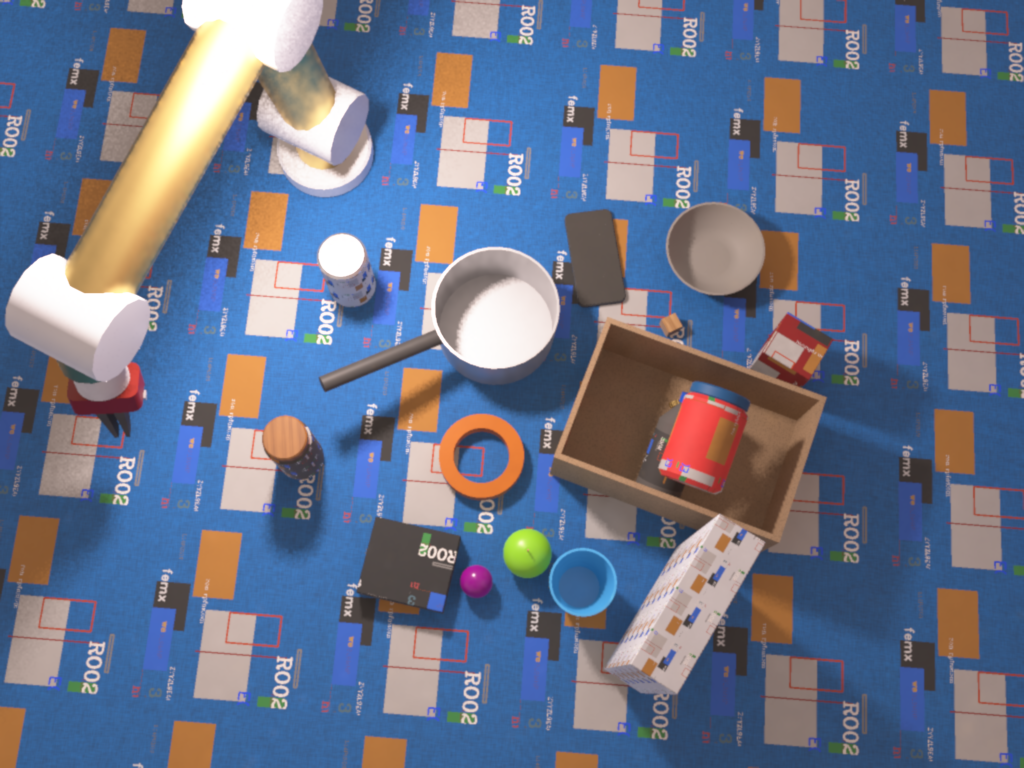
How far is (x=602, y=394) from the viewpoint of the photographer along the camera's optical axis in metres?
1.606

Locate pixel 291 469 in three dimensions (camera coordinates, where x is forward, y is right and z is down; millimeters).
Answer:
(1494, -285, 110)

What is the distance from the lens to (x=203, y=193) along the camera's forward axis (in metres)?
1.678

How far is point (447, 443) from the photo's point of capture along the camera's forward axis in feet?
5.132

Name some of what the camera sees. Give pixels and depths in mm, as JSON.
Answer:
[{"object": "box", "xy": [409, 564], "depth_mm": 1512}, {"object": "cup", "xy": [583, 582], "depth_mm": 1539}]

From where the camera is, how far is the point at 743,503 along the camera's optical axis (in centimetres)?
156.9

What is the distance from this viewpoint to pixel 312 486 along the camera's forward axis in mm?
1571

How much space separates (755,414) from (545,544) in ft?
1.151

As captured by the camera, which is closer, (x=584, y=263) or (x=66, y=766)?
(x=66, y=766)

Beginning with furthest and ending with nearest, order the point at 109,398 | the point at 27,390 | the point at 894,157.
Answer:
the point at 894,157
the point at 27,390
the point at 109,398

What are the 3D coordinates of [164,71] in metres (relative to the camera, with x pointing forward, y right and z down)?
(1.727, -0.519, -0.467)

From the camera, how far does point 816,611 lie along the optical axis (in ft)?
5.042

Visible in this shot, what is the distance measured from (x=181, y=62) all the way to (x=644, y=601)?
87.6 centimetres

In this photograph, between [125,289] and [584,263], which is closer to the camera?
[125,289]

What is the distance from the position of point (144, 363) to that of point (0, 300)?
0.752ft

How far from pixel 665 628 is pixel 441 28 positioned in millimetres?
994

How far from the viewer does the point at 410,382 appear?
161.0cm

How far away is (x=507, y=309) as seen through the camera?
163.5 centimetres
